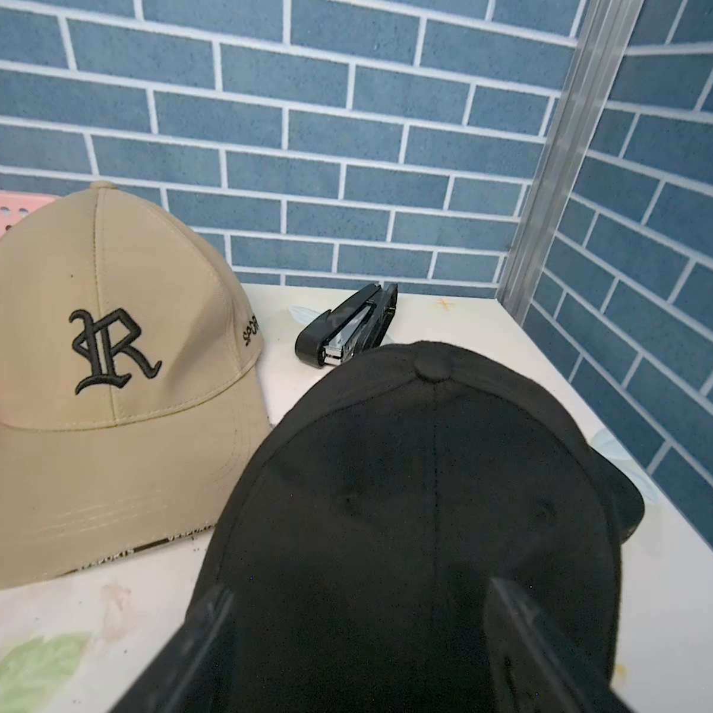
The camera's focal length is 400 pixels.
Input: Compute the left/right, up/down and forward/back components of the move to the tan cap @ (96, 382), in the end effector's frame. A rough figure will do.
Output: left: 15 cm, down: 2 cm, forward: 14 cm
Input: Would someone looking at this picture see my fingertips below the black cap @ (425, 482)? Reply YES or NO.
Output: YES
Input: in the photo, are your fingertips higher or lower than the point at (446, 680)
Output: higher
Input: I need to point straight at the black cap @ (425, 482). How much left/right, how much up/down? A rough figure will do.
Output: right: 2 cm, up: 0 cm
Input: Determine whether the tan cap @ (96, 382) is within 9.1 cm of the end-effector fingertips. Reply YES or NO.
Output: NO
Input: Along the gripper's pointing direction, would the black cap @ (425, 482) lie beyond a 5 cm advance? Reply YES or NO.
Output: NO
